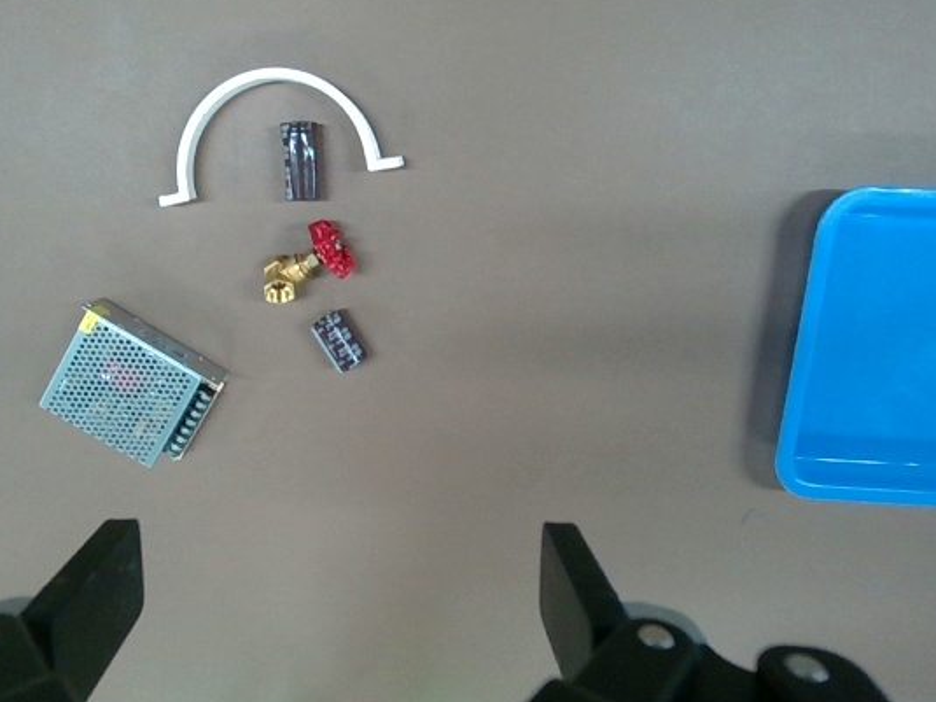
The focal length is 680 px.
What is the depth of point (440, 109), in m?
0.55
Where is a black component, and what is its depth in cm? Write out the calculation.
Pixel: (298, 133)
Endpoints: (298, 121), (300, 200)
Span in pixels = √((300 - 298)² + (200 - 121)²) = 79 px
Actual span ≈ 6.1 cm
Distance from the camera = focal length · actual span / span in pixels = 680 · 6.1 / 79 = 52.5 cm
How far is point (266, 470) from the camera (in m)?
0.62
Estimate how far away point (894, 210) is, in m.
0.55
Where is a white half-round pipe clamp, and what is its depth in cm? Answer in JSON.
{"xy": [256, 77], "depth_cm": 53.0}
